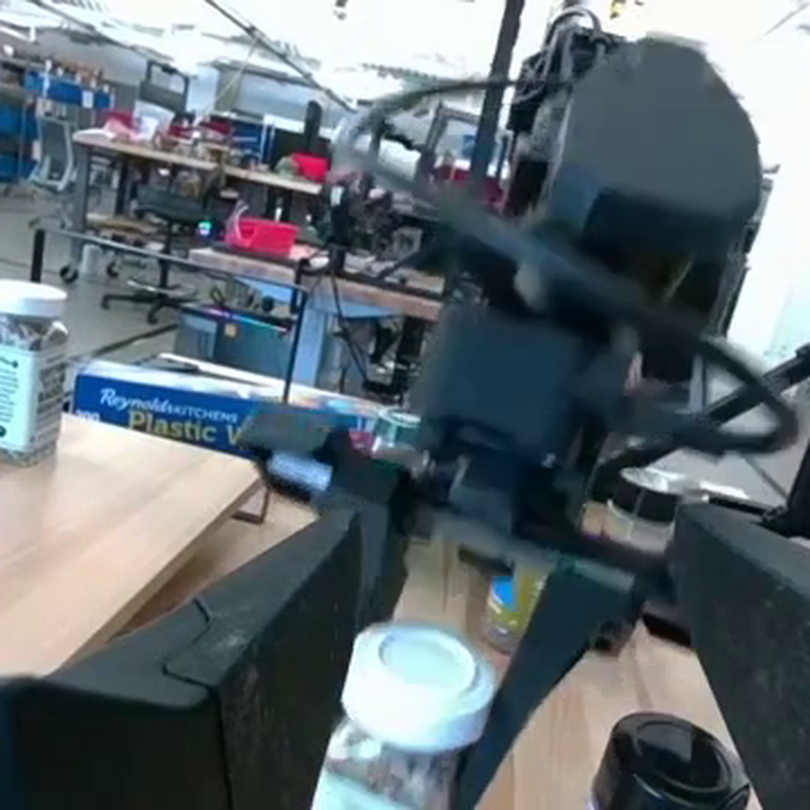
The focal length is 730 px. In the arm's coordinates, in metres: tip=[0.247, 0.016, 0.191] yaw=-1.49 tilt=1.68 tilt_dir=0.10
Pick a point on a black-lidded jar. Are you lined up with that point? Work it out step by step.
Black-lidded jar: pixel (671, 768)
Where the gripper would land, going straight down: below the picture
Gap right in the picture ≈ 0.084 m
Gap up in the picture ≈ 0.090 m
Picture right, in the arm's axes = (cos(yaw), sin(yaw)) = (cos(-1.49), sin(-1.49)) = (0.081, -0.997)
Picture up, in the arm's axes = (-sin(yaw), cos(yaw)) = (0.997, 0.081)
Move = gap right × picture right + gap up × picture up = 0.084 × (0.081, -0.997) + 0.090 × (0.997, 0.081) = (0.097, -0.076) m
Goal = tip + move = (0.247, 0.016) + (0.097, -0.076) = (0.344, -0.060) m
Distance to move = √(0.097² + (-0.076)²) = 0.123 m
Lined up (within 0.02 m)? 0.123 ≥ 0.02, so no
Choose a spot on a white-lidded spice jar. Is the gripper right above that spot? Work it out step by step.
White-lidded spice jar: pixel (21, 336)
Where the gripper would land, going straight down: below the picture
Gap right in the picture ≈ -0.259 m
Gap up in the picture ≈ 0.340 m
Picture right, in the arm's axes = (cos(yaw), sin(yaw)) = (cos(-1.49), sin(-1.49)) = (0.081, -0.997)
Picture up, in the arm's axes = (-sin(yaw), cos(yaw)) = (0.997, 0.081)
Move = gap right × picture right + gap up × picture up = -0.259 × (0.081, -0.997) + 0.340 × (0.997, 0.081) = (0.318, 0.286) m
Goal = tip + move = (0.247, 0.016) + (0.318, 0.286) = (0.565, 0.302) m
Distance to move = √(0.318² + 0.286²) = 0.428 m
Lined up (within 0.02 m)? 0.428 ≥ 0.02, so no
